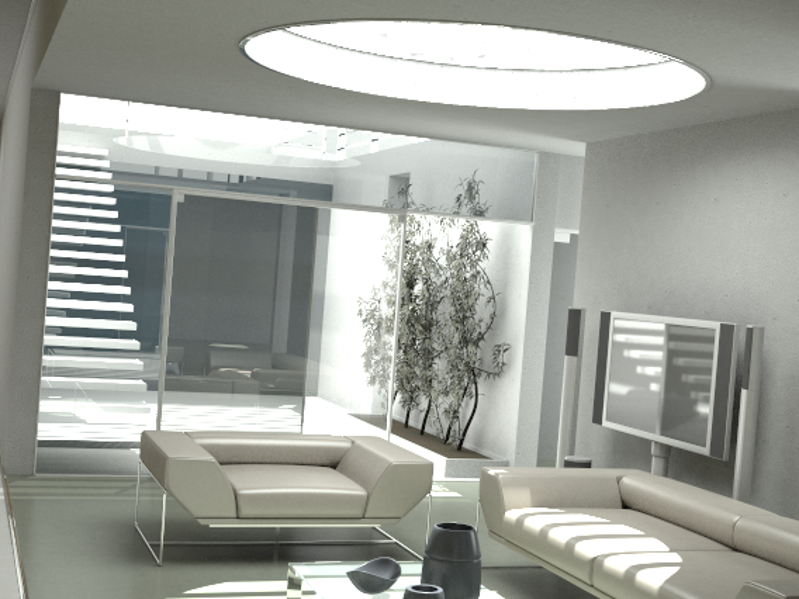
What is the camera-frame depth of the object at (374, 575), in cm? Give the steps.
Edges: (355, 586), (399, 564)
Real size parallel to the image plane ≈ 21.6 cm
Apparent size = √((399 - 355)² + (586 - 564)²) = 49 px
Focal length ≈ 1250 px
Distance = focal length × real size / apparent size = 1250 × 21.6 / 49 = 551.0 cm
